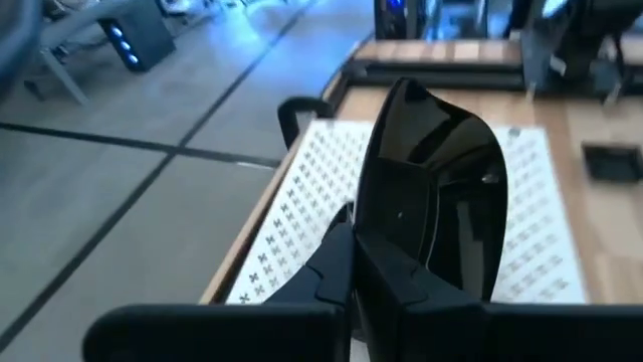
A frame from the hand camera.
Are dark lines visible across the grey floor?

Yes, dark lines are visible across the floor.

The point at (573, 274) nearer to the lens than the point at (213, 100)? Return a boolean.

True

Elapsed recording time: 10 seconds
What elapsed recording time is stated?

The stated elapsed recording time is 10 seconds.

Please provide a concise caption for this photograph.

A gripper is positioned at a glossy, curved black object in an indoor workspace.

What's the distance from my viewpoint to the black plate at (432, 191)? (in centimetres) Reply in plain English.

The depth is 14.1 cm.

How far is it from the point at (301, 331) over to the black plate at (432, 191)? (in centimetres) Reply in plain English.

roughly 11.7 cm

What's the z-distance of the point at (73, 102) from the camera? (in centimetres) Reply in plain English.

Somewhere near 296.7 cm.

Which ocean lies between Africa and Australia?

The Indian Ocean

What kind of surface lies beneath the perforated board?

A wooden tabletop

